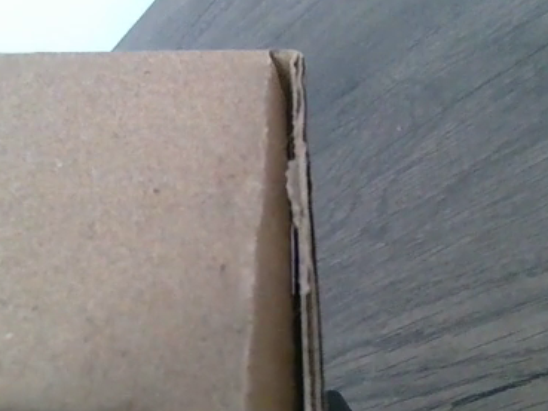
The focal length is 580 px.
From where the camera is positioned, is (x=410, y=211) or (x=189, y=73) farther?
(x=410, y=211)

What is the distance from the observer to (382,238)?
242 mm

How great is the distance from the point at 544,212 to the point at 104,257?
161 millimetres

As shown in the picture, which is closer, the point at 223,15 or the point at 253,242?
the point at 253,242

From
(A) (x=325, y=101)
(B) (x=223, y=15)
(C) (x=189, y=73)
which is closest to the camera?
(C) (x=189, y=73)

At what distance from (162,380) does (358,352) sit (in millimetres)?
173

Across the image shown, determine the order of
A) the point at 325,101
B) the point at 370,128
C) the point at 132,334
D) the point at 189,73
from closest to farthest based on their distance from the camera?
the point at 132,334 → the point at 189,73 → the point at 370,128 → the point at 325,101

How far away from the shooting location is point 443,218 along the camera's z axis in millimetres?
222

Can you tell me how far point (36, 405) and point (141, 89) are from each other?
52 mm

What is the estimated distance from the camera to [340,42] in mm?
304

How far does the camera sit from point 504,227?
20.3 centimetres

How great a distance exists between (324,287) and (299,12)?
172 millimetres

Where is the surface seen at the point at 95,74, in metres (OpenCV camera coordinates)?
(-0.030, -0.022, 0.100)

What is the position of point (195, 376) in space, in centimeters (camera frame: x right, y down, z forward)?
(-0.9, 2.1, 6.9)

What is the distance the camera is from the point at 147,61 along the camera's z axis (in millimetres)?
101

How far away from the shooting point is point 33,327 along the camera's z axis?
75mm

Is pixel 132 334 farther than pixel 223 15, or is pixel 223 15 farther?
pixel 223 15

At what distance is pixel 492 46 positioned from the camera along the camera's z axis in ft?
0.76

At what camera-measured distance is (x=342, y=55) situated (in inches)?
11.80

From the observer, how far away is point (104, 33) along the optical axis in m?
0.57

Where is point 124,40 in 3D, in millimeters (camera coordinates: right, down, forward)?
(-140, -154, 545)

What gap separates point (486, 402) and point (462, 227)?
63mm
